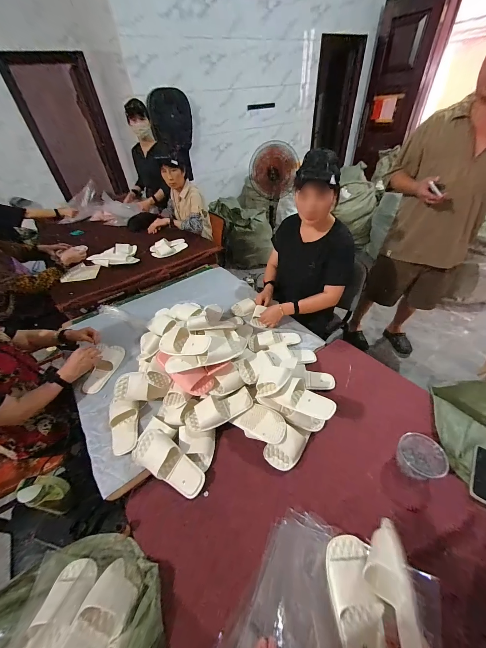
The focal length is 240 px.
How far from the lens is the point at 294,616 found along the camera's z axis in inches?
20.75

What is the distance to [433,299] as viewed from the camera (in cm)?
173.5

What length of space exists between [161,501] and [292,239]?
3.955 ft

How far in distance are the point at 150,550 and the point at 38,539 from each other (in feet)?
1.757

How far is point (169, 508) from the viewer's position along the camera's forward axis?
0.685 metres

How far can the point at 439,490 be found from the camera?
686 millimetres

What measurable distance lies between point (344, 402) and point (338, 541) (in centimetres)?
41.2

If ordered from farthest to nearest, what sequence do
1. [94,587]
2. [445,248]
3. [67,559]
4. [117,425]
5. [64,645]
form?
1. [445,248]
2. [117,425]
3. [67,559]
4. [94,587]
5. [64,645]

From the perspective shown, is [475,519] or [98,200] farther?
[98,200]

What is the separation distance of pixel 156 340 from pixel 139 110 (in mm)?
2130

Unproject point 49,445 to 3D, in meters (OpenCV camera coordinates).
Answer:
(-0.794, 0.496, 0.996)

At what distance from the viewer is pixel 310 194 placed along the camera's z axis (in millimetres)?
971

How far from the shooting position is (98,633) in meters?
0.524

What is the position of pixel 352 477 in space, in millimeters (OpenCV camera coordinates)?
(323, 454, 718)

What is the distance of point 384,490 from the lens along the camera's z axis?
0.695 meters

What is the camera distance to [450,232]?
1319mm

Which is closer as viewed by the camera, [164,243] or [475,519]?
[475,519]

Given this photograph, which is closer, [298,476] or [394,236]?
[298,476]

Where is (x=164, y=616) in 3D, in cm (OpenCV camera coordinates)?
(-17.3, 64.8, 54.0)

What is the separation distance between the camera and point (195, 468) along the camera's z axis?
0.741m

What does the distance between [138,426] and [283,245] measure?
1.083 meters

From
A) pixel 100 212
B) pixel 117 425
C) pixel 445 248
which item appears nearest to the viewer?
pixel 117 425

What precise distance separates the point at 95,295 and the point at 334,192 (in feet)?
4.409
